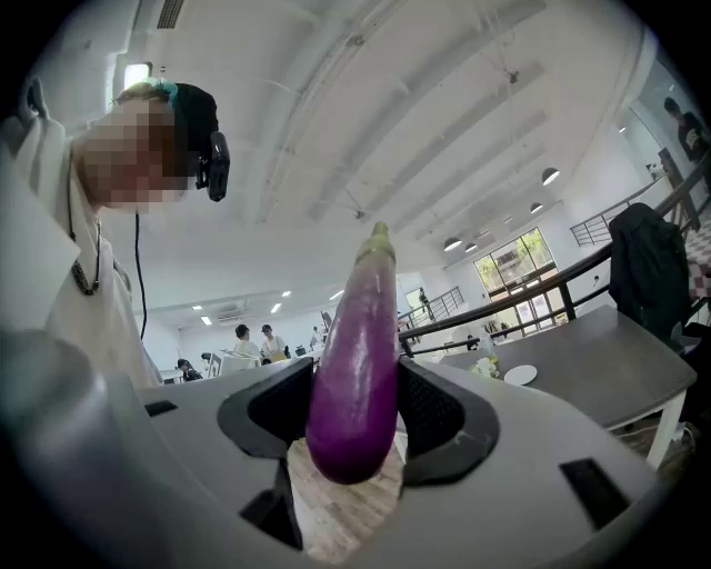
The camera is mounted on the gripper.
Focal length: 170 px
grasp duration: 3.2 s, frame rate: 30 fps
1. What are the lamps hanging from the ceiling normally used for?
They are normally used to light up the room.
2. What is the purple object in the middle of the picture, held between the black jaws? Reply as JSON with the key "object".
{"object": "eggplant"}
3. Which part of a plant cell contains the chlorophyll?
The chloroplasts
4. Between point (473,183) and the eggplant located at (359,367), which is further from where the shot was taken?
point (473,183)
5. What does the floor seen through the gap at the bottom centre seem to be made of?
It seems to be made of wood or wood-look planks.
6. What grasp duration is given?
The grasp duration given is 3.2 s.
